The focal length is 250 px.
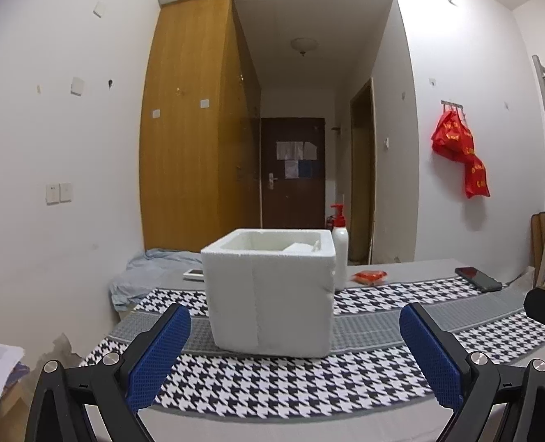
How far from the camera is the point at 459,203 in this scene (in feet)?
4.51

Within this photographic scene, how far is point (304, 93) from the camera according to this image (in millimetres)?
3817

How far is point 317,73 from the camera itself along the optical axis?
3114 millimetres

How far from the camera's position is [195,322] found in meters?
0.44

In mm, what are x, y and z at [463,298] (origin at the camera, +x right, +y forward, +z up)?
(430, 434, -175)

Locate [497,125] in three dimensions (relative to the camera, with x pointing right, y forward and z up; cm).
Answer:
(169.7, 125.8, 77.5)

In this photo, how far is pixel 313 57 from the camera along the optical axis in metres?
2.62

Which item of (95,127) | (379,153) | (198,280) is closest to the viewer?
(198,280)

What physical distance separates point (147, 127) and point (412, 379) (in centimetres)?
186.8

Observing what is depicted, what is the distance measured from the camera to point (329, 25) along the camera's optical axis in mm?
1854

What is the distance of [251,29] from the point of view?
1.99 metres

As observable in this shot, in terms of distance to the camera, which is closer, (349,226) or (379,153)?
(379,153)

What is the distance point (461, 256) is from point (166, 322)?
1936 millimetres

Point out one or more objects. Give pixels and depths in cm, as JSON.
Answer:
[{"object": "tall wooden wardrobe", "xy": [197, 121], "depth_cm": 150.1}, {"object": "black-and-white houndstooth cloth", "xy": [292, 380], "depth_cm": 28.4}, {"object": "dark door", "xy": [292, 173], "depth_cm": 402.7}, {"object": "white foam box", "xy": [270, 294], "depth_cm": 31.9}, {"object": "tabletop", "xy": [275, 433], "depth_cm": 19.6}, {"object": "crumpled light-blue cloth", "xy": [148, 273], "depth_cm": 133.5}]

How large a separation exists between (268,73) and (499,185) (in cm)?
313.8

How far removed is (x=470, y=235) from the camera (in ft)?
4.59

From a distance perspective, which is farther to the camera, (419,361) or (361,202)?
(361,202)

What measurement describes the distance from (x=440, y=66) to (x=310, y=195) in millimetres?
2963
